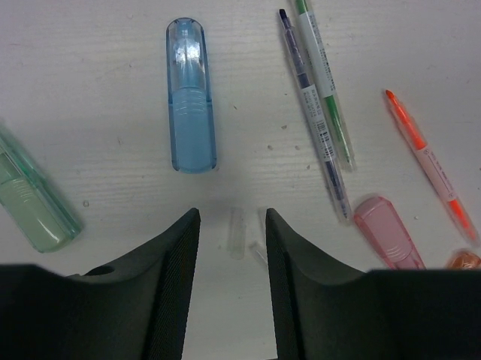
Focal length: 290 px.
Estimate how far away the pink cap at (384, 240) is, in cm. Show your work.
Physical size ≈ 2.6 cm
Edge pixels: (373, 247), (405, 228)
Size in the image = √((405 − 373)² + (247 − 228)²) = 37 px
Depth = focal length × physical size / size in the image = 290 × 2.6 / 37 = 20.4 cm
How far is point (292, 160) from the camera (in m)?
0.19
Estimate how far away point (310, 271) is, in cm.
7.4
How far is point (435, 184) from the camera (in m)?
0.21
